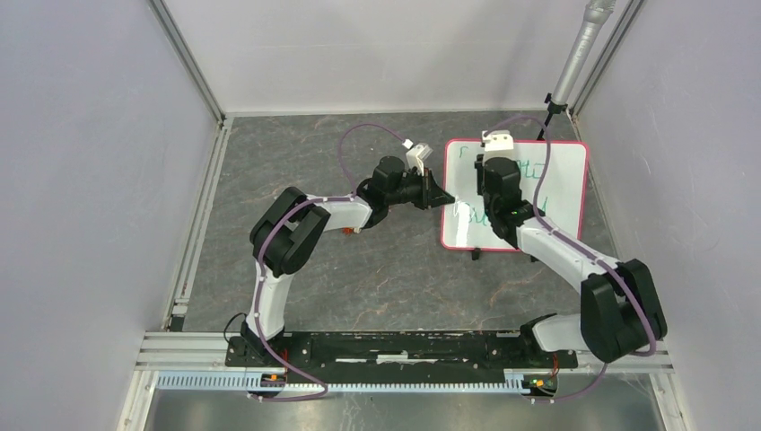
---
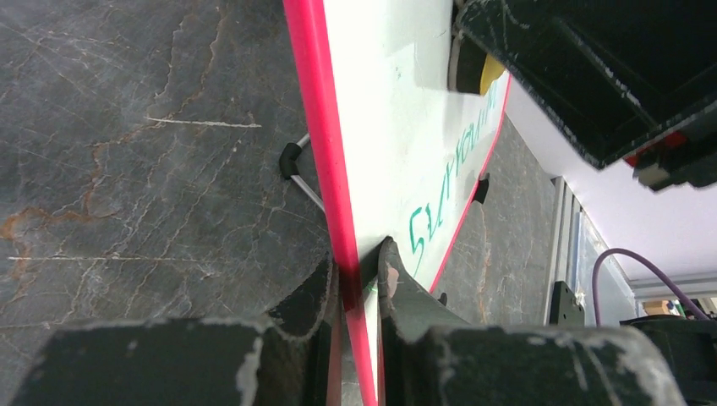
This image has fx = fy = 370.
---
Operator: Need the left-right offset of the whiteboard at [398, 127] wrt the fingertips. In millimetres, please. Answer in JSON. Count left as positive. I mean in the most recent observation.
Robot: {"left_mm": -14}
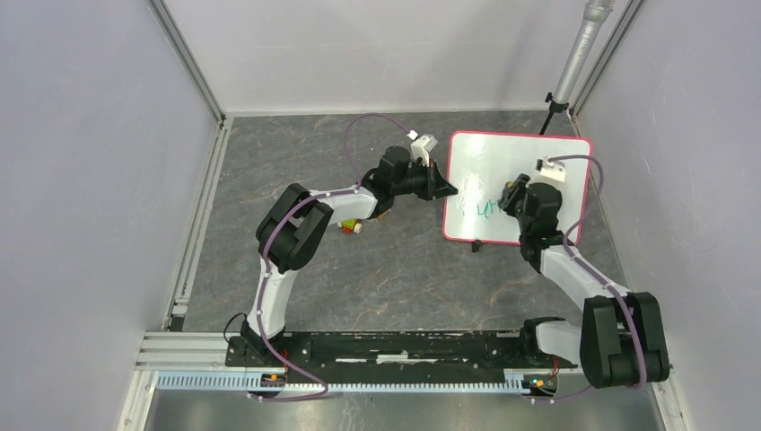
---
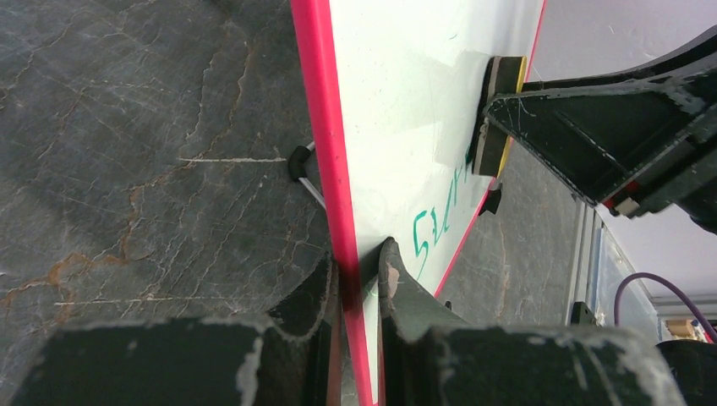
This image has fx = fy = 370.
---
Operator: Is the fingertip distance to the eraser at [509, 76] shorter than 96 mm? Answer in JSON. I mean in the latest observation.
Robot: {"answer": false}
